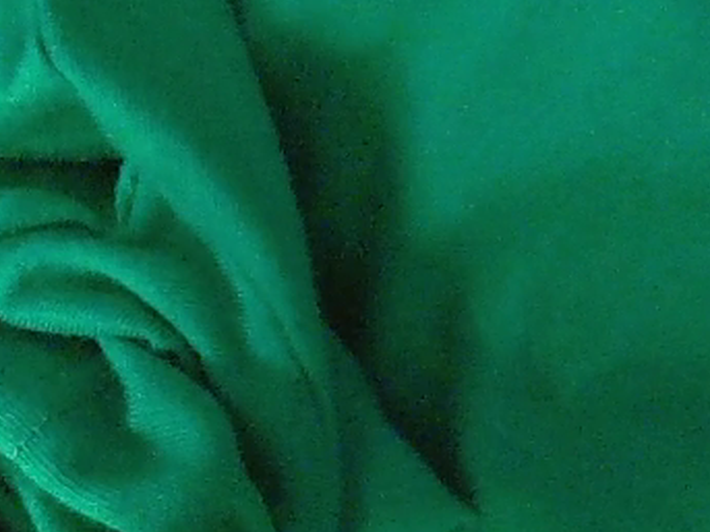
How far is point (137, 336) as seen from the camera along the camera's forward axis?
107 mm

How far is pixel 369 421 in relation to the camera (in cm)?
12.0

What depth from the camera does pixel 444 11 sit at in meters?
0.121

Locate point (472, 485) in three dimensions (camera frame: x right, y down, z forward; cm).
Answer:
(1.7, 3.3, 12.3)

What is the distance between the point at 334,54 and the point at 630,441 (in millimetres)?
72

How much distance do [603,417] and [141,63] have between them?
3.18 inches

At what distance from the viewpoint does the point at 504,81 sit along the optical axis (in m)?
0.119

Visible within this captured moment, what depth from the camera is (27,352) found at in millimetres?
109

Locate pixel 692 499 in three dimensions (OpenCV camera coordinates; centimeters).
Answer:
(4.6, 3.2, 11.5)

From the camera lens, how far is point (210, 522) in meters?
0.101

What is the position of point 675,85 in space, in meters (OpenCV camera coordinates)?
(0.042, -0.024, 0.112)

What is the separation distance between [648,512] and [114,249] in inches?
3.28

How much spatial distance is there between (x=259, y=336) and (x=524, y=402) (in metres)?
0.042

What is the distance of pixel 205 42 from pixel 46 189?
0.114 feet

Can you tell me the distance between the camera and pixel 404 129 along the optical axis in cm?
12.3

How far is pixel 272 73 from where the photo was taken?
0.128 metres

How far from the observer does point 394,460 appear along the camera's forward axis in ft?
0.389

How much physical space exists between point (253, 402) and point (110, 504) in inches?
0.87
